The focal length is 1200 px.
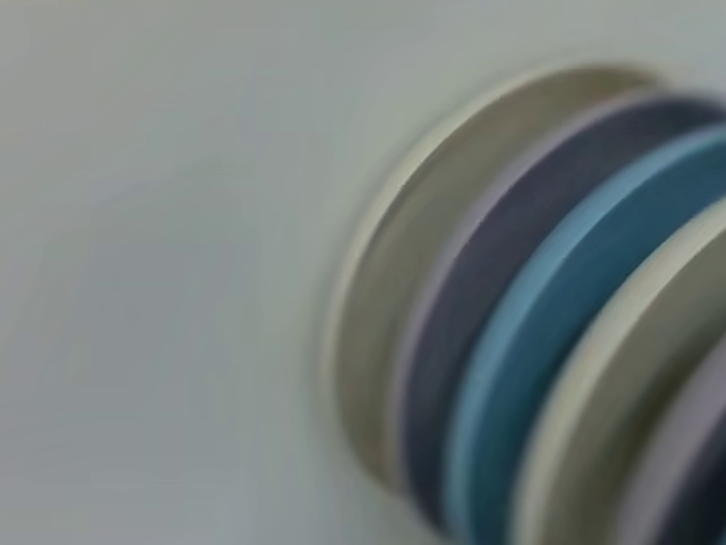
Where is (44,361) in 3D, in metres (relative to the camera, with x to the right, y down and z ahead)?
(-0.095, 0.027, 0.373)

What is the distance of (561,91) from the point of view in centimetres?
43.8

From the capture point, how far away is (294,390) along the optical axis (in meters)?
0.450

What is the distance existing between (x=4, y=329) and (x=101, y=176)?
52mm

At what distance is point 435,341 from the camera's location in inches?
15.41

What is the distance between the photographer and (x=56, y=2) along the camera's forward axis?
1.063 feet

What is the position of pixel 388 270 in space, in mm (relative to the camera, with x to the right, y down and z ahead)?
(9, -1, 422)

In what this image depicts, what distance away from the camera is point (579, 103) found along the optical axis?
1.448 feet

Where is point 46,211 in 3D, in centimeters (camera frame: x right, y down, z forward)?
(-8.7, -1.6, 35.0)

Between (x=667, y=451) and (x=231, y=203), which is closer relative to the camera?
(x=667, y=451)

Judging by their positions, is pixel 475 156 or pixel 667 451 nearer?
pixel 667 451

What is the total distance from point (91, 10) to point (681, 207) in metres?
0.185

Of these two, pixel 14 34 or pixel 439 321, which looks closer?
pixel 14 34

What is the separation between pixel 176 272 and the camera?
393 millimetres

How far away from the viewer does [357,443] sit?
44.5 centimetres

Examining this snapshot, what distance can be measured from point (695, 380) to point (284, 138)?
156 mm

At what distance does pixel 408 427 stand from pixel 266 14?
0.139m

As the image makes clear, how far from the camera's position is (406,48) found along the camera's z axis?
0.414 meters

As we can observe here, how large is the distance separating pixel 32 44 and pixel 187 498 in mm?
185

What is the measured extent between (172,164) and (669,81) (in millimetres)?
199

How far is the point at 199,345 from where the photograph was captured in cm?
41.3
